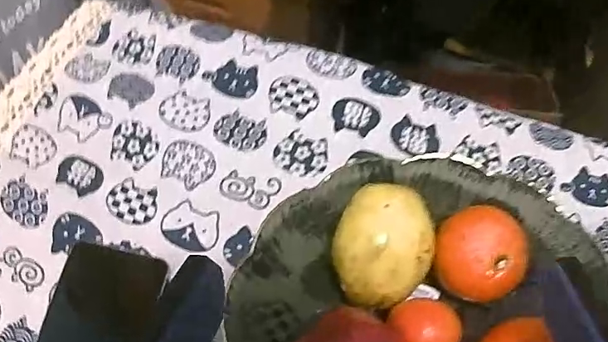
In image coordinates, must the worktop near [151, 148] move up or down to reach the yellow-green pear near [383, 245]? Down
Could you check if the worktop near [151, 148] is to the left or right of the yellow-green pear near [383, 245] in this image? Left
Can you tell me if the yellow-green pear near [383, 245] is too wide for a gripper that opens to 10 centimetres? No
